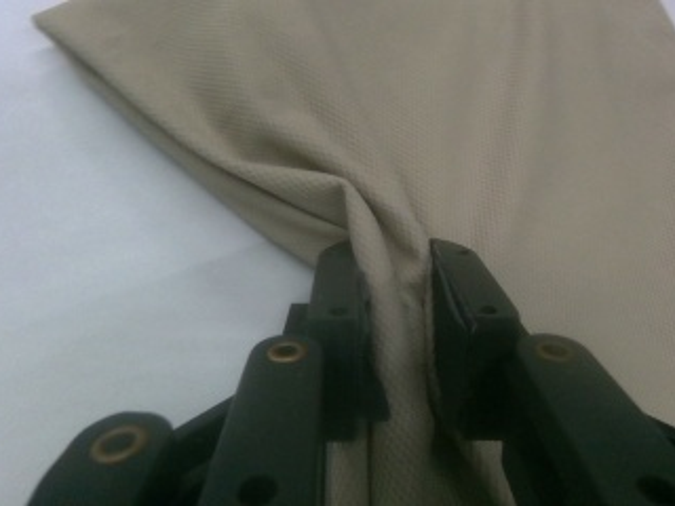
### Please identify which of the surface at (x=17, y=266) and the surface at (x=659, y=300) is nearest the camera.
The surface at (x=17, y=266).

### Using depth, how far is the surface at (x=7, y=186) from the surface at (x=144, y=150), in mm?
33 millimetres.

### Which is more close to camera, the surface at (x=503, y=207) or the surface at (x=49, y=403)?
The surface at (x=49, y=403).

